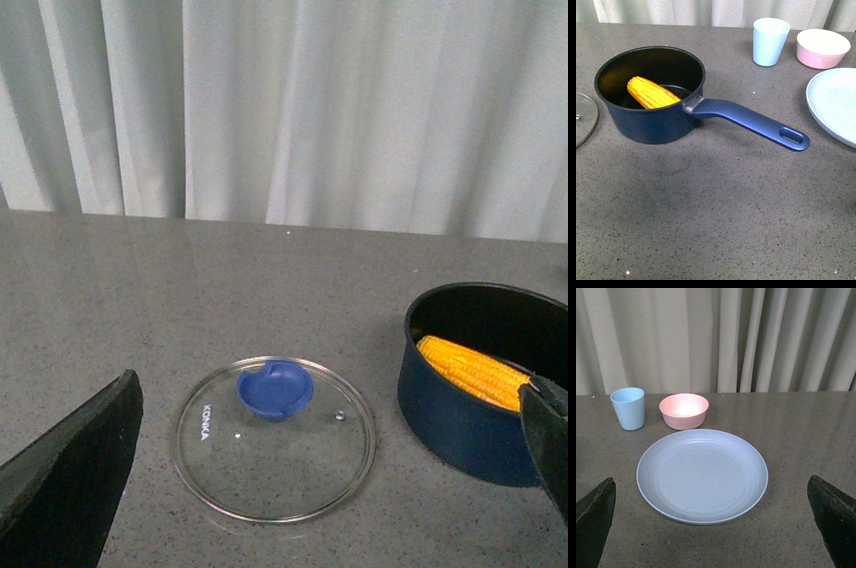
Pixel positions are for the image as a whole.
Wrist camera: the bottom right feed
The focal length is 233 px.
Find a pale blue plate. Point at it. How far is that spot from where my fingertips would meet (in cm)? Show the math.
Where the fingertips would meet: pixel (709, 483), depth ~ 10.0 cm
Pale blue plate: pixel (702, 474), depth ~ 41.9 cm
Ahead = object depth - fingertip depth = 41.9 - 10.0 = 31.9 cm
Right of the fingertips ~ 1.1 cm
Down from the fingertips ~ 5.7 cm
Total distance = sqrt(ahead**2 + right**2 + down**2) = sqrt(31.9**2 + 1.1**2 + 5.7**2) = 32.4 cm
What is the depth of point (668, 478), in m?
0.413
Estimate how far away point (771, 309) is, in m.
0.585
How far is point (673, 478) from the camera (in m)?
0.413
